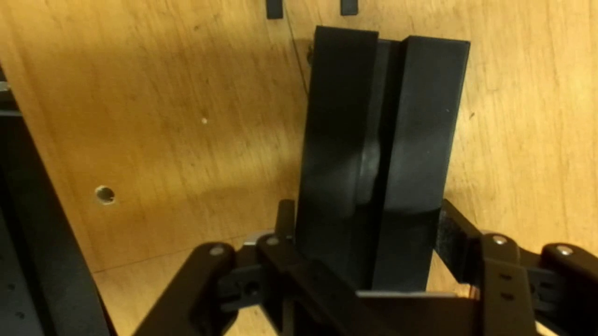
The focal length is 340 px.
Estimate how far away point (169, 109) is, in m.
0.174
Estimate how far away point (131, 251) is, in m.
0.191
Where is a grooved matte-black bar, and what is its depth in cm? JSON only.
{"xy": [435, 55], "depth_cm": 14.5}
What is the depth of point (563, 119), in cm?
17.6
